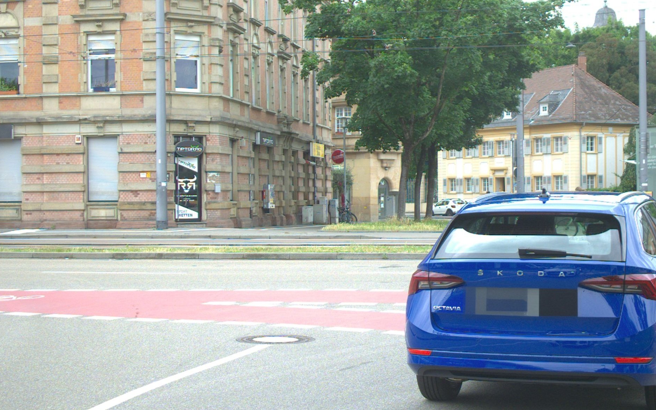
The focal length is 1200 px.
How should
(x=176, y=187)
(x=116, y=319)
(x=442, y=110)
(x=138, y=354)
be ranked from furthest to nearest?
(x=442, y=110) > (x=176, y=187) > (x=116, y=319) > (x=138, y=354)

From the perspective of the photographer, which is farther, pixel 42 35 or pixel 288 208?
pixel 288 208

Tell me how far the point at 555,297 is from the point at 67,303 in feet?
35.7

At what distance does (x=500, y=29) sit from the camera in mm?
44465

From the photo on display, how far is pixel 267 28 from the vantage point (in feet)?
166

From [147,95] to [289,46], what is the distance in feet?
42.9

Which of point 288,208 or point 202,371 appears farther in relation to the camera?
point 288,208

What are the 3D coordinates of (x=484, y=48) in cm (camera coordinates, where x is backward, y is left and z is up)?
(-4157, -541, 538)

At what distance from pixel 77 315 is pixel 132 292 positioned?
304 centimetres

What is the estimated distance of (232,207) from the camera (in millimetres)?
44495

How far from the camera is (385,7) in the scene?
46.8 meters

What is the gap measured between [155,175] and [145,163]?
1.80ft

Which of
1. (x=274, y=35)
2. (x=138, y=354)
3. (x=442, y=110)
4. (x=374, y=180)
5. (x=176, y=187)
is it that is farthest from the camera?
(x=374, y=180)

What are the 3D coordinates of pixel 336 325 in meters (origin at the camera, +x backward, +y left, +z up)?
(-13.24, -0.10, -1.32)

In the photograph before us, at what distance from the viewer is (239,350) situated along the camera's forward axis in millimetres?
11285

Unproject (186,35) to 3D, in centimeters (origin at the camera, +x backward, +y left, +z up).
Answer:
(-4350, 513, 610)

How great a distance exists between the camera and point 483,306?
7.19 meters

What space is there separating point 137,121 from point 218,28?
454cm

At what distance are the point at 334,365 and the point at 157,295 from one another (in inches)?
299

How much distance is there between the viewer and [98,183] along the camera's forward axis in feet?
143

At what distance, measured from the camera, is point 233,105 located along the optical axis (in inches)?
1765

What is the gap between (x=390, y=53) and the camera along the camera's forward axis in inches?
1619

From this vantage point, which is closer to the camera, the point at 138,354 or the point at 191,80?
the point at 138,354
